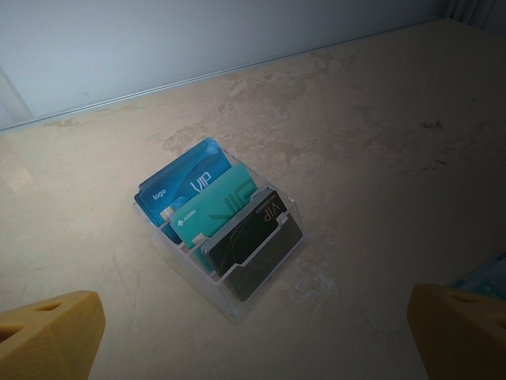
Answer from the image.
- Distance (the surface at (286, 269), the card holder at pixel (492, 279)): 17 centimetres
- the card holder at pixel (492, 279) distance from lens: 26 centimetres
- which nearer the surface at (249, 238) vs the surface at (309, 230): The surface at (249, 238)
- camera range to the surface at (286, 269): 28 centimetres
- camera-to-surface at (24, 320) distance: 7 centimetres
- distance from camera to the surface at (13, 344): 6 centimetres
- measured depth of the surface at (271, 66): 55 centimetres
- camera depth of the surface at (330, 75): 52 centimetres
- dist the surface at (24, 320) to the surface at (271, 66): 55 centimetres
